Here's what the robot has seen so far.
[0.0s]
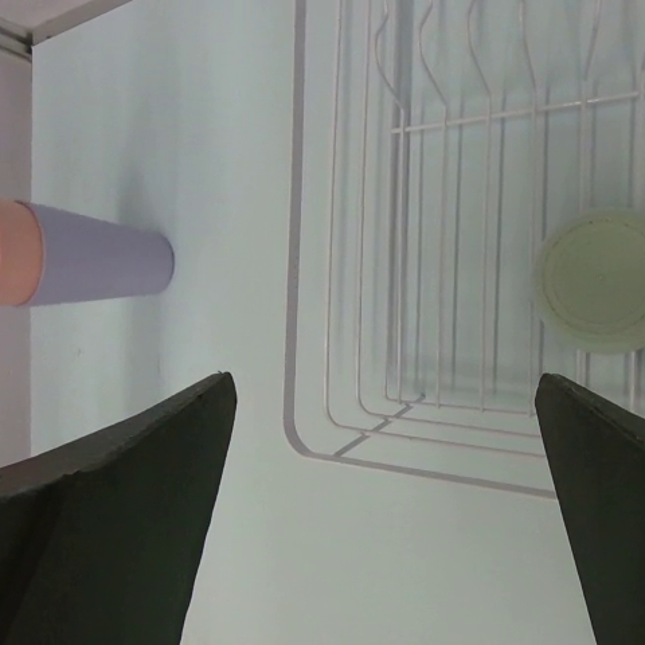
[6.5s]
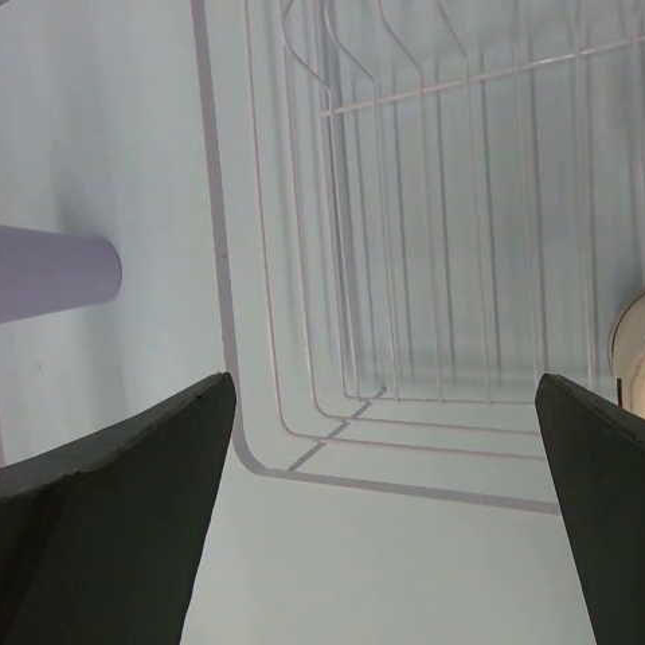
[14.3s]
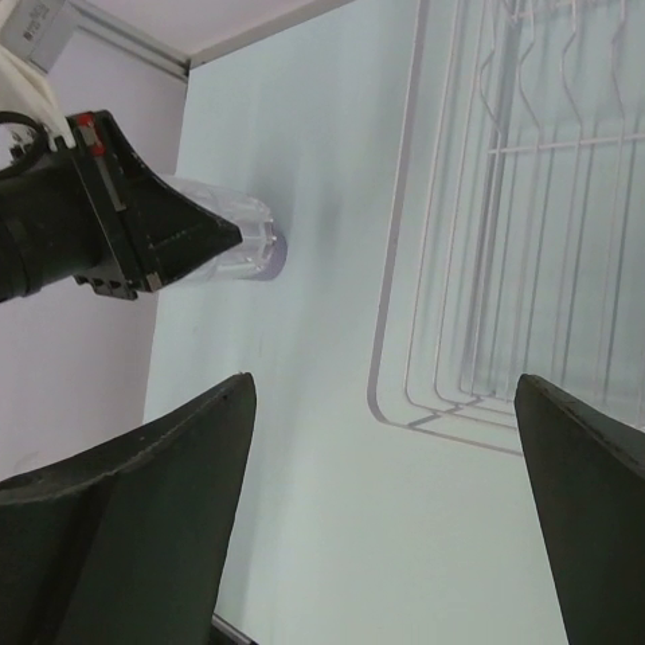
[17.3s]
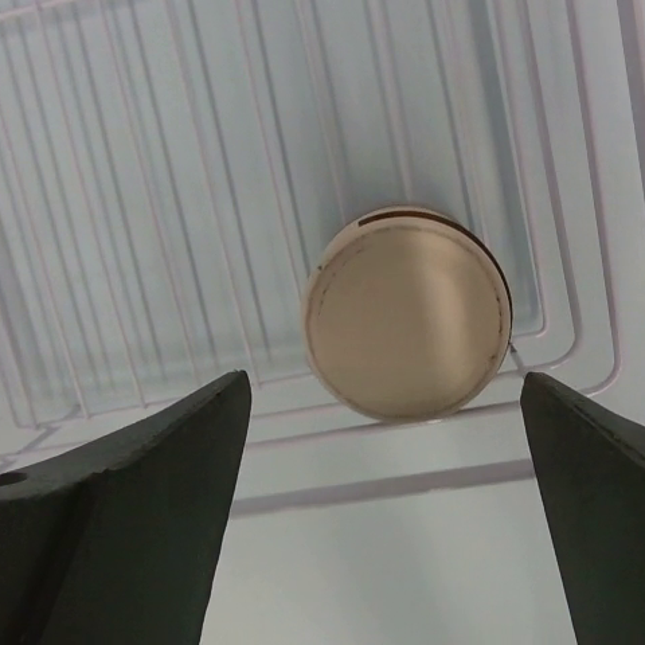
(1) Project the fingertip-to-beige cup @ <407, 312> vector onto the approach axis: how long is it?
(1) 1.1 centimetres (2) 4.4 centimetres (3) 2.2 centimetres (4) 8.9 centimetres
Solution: 3
